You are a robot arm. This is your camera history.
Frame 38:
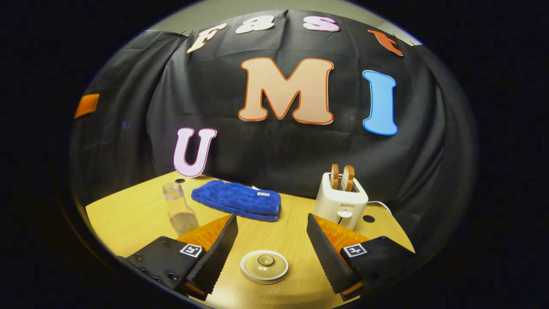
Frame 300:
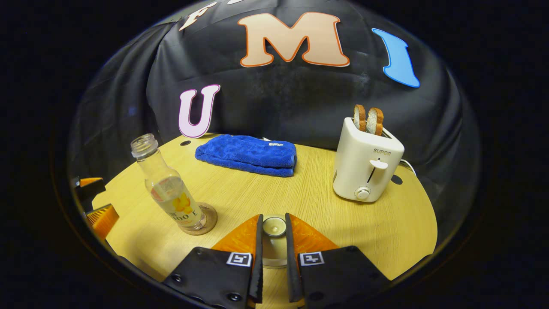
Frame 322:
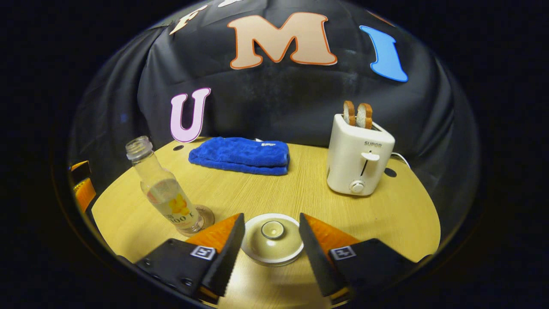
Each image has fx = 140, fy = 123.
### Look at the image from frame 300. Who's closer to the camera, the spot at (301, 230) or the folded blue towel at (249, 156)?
the spot at (301, 230)

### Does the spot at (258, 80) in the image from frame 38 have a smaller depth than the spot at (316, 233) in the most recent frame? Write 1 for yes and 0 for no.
0

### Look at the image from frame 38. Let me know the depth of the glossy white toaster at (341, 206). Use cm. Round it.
27 centimeters

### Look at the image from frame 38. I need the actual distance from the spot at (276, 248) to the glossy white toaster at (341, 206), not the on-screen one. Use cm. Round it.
20 centimeters

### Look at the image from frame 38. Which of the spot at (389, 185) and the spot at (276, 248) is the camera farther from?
the spot at (389, 185)

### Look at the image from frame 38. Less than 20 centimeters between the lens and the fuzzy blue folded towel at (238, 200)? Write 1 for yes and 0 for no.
0

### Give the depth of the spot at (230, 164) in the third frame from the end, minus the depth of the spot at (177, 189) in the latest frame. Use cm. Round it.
49 centimeters

